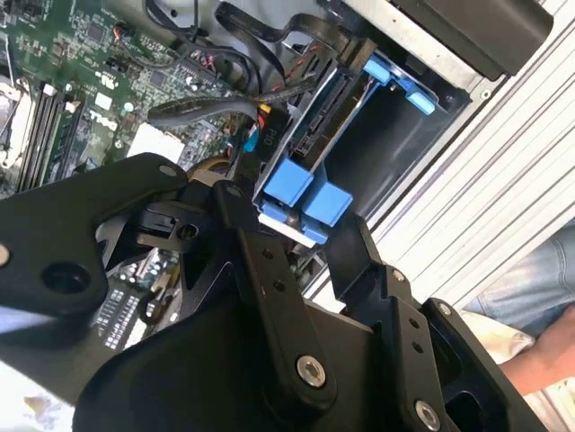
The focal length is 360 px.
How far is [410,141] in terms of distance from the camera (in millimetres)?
227

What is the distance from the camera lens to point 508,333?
27.39 inches

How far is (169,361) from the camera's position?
6.2 centimetres

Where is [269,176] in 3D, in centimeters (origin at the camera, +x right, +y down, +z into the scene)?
(-1.0, -2.4, 22.1)

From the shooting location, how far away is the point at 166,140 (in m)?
0.342

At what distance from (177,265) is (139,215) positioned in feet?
1.114

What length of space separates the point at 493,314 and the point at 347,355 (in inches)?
29.80

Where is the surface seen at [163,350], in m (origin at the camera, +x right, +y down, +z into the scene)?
(-0.022, 0.024, 0.063)

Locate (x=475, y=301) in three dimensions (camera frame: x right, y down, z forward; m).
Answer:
(0.378, 0.173, 0.706)

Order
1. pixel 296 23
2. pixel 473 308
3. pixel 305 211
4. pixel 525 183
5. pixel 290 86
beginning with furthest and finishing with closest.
pixel 473 308
pixel 525 183
pixel 305 211
pixel 290 86
pixel 296 23

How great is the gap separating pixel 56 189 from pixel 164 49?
0.879ft

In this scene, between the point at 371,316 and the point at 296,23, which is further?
the point at 296,23

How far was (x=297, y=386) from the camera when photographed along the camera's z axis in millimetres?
60

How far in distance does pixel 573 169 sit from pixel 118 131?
1.579ft

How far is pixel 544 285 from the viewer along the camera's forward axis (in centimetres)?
68.0

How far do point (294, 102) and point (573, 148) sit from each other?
13.03 inches

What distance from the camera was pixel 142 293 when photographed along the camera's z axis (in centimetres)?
44.1

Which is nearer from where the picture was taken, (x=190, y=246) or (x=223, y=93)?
(x=190, y=246)

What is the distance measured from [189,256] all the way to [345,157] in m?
0.227

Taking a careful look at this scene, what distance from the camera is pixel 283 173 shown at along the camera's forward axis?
216mm

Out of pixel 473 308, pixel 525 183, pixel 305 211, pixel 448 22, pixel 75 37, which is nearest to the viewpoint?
pixel 448 22

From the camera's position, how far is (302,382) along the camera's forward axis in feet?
0.201

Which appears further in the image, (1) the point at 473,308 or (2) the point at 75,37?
(1) the point at 473,308
